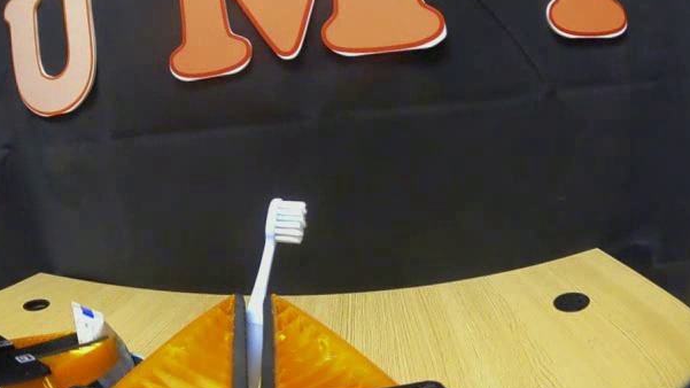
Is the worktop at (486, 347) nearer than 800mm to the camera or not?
Yes

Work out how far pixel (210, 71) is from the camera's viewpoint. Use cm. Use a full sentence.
The camera sees pixel (210, 71) at a depth of 42.6cm.

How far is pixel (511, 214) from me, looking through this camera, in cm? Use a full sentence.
The distance from the camera to pixel (511, 214) is 48.6cm.

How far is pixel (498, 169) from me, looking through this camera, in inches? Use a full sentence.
The estimated depth of pixel (498, 169) from the camera is 18.1in.

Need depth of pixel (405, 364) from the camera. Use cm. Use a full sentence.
Pixel (405, 364) is at a depth of 37.5cm.

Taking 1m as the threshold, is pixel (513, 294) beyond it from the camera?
No

